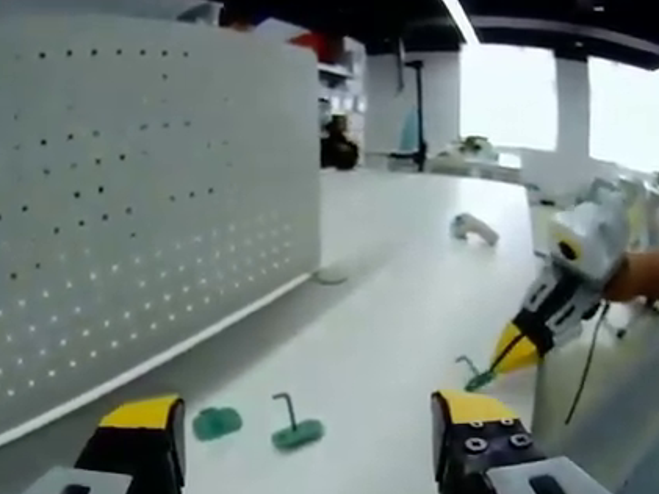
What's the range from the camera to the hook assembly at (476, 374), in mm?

Roughly 317 mm from the viewpoint.

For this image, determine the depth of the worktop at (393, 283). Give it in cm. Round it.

I'd estimate 53 cm.

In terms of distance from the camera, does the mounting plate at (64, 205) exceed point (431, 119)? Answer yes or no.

no

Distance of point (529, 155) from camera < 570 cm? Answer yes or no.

yes

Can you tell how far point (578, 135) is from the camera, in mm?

It's 3852 mm away.

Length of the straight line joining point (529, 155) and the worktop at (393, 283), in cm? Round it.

518 cm

